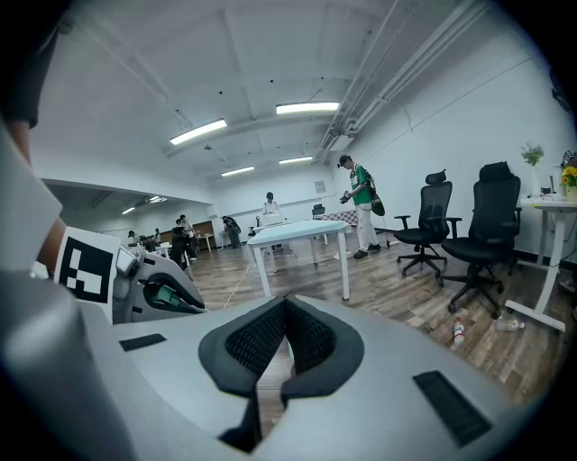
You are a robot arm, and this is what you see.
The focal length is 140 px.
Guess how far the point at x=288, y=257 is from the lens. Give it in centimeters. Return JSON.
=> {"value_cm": 291.7}
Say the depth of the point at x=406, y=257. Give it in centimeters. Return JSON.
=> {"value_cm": 141.9}
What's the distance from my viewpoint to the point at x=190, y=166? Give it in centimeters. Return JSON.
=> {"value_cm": 418.2}
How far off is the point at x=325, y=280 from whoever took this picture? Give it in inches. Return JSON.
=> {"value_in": 64.5}
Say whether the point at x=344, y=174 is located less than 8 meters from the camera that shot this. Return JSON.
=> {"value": true}
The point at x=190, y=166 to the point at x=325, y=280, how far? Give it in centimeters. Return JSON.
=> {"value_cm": 563.2}
